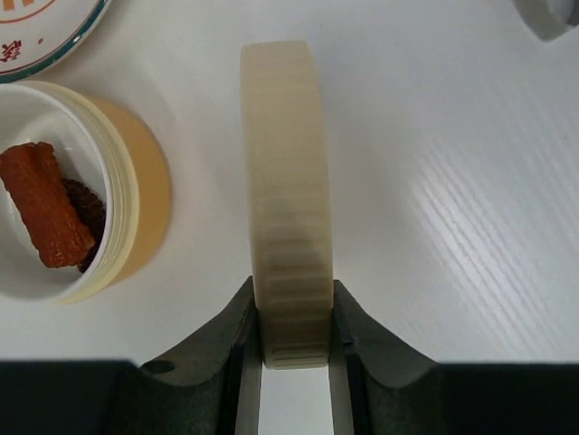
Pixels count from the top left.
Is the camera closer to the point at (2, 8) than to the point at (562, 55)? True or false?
False.

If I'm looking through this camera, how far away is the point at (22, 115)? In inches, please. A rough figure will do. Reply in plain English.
About 9 inches.

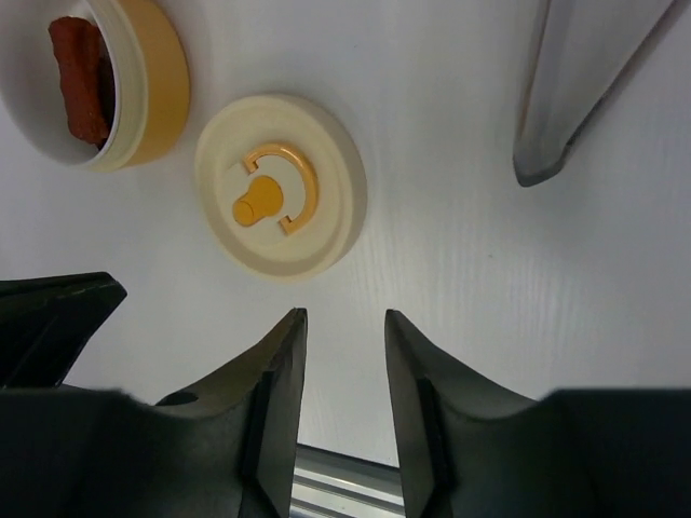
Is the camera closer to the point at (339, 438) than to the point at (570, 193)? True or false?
False.

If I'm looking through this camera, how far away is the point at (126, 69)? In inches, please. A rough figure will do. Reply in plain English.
About 9 inches.

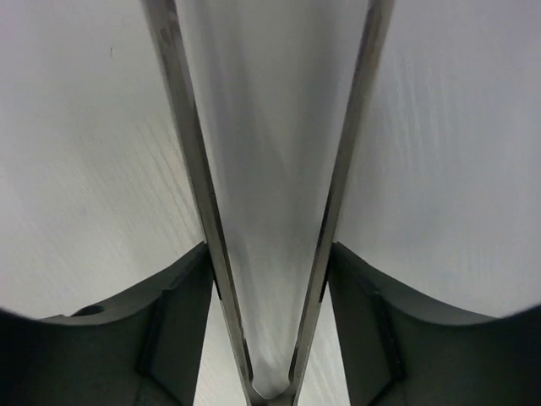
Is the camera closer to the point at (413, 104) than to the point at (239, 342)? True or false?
True.

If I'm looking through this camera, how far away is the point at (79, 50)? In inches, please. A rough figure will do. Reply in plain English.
About 5 inches.

